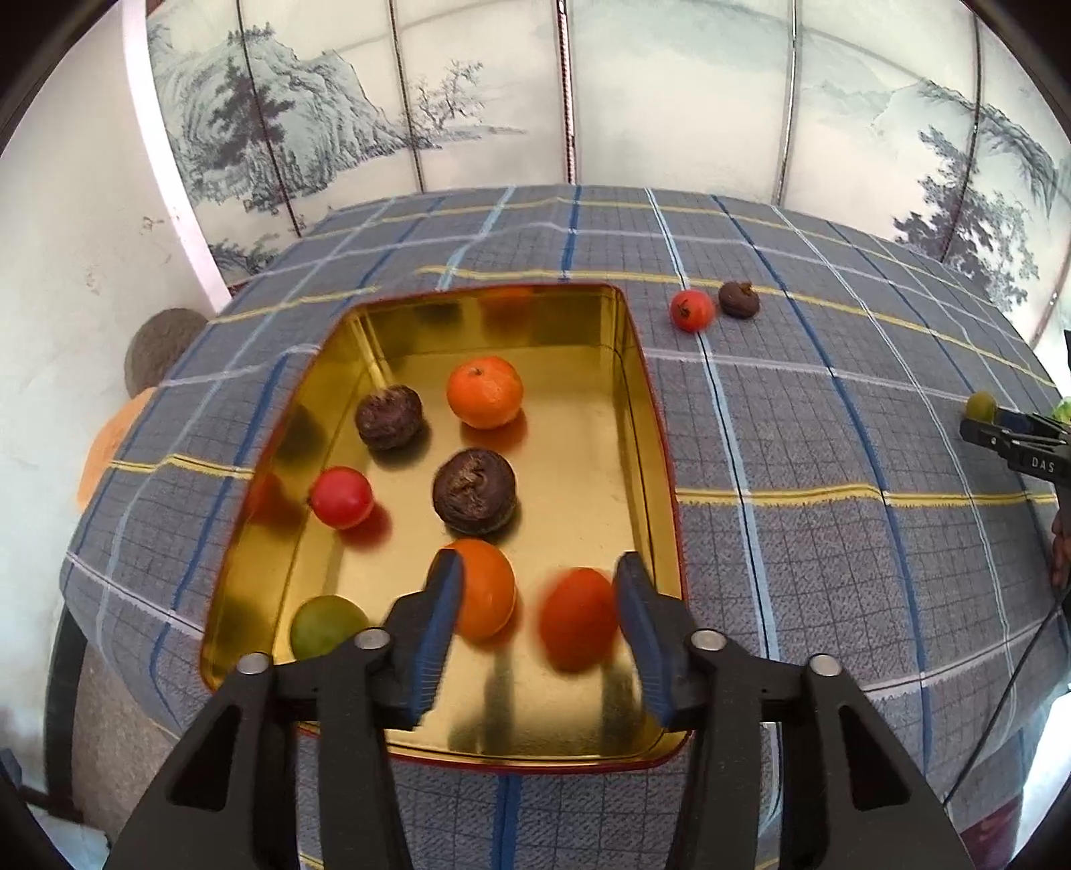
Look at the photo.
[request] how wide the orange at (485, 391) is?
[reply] 3.9 cm
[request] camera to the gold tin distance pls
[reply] 21.8 cm
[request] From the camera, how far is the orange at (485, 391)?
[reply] 20.7 cm
